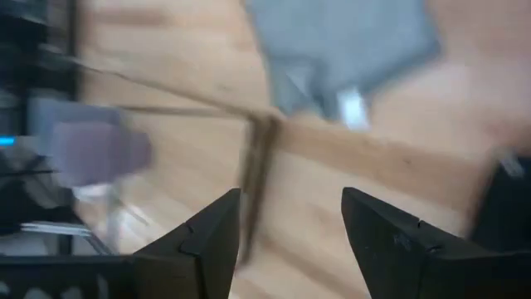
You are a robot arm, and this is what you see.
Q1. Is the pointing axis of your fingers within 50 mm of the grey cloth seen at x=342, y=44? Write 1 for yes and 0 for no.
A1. 0

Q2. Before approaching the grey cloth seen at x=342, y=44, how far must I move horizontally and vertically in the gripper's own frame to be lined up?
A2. right: 65 mm, up: 61 mm

